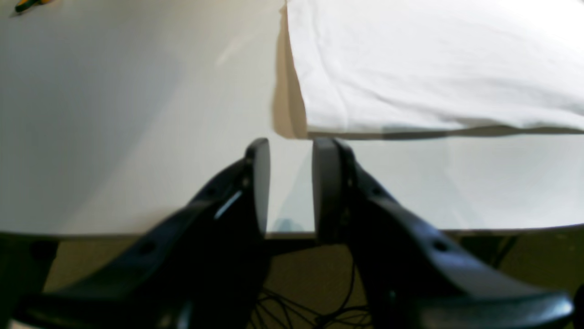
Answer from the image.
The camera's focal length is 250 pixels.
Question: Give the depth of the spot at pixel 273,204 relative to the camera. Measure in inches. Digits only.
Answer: 5.5

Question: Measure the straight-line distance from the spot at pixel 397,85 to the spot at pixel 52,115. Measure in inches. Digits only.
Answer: 10.7

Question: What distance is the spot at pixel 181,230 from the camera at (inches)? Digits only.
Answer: 2.6

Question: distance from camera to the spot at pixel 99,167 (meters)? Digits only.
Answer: 0.155

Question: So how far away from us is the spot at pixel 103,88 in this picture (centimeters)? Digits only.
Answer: 20.7

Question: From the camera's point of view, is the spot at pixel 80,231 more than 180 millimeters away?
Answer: no

